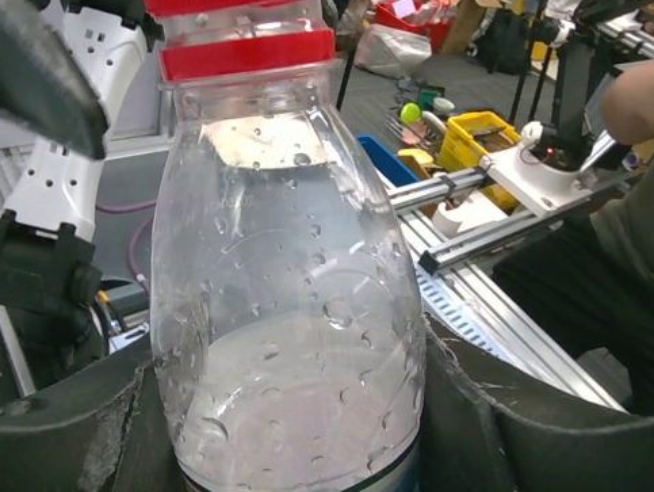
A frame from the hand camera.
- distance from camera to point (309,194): 9 centimeters
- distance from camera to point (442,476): 10 centimeters
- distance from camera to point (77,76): 10 centimeters
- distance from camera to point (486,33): 402 centimeters
